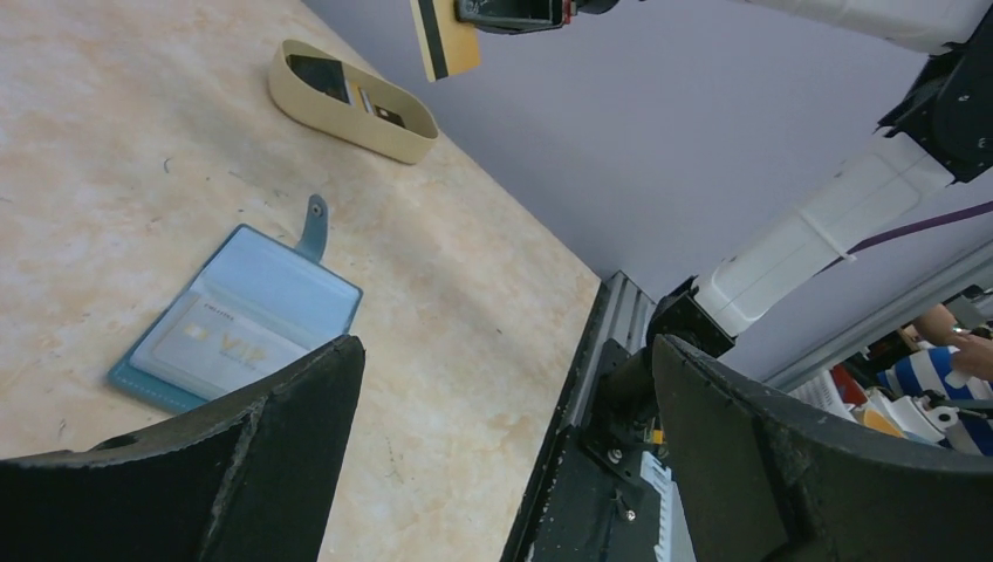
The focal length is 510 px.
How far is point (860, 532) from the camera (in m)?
0.062
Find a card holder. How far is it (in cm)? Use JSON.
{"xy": [264, 307], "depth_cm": 33.0}
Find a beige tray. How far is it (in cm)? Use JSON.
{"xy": [342, 120], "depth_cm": 52.0}
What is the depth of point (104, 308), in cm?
27.5
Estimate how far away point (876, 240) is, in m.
0.679
